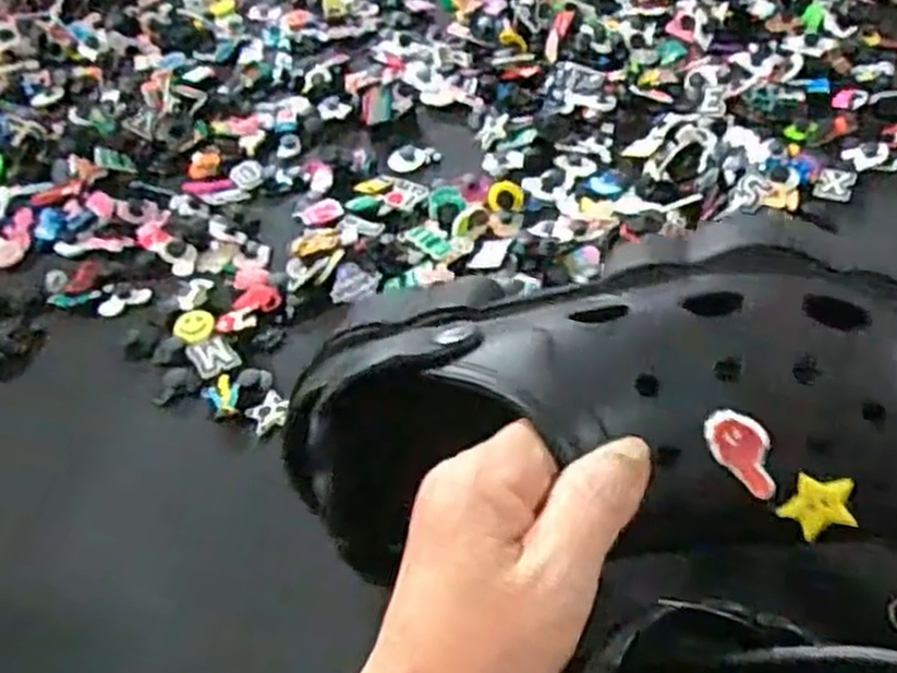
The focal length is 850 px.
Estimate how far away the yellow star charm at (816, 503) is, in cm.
28.7
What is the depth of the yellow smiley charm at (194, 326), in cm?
46.5
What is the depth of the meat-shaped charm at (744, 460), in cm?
28.4
